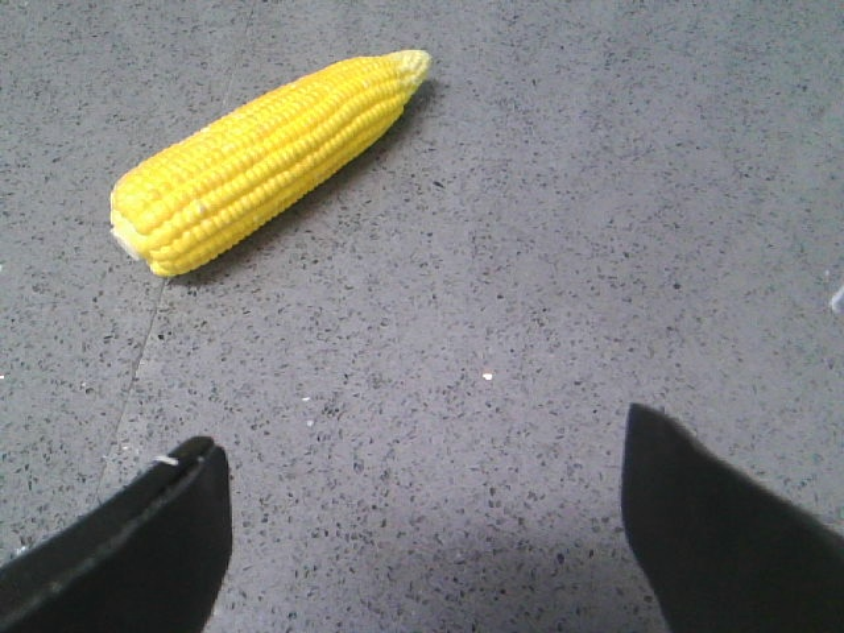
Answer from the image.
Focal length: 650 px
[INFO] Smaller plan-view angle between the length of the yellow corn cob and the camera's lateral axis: 46°
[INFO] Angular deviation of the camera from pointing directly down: 32°
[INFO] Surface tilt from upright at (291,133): 61°
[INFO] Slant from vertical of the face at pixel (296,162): 27°
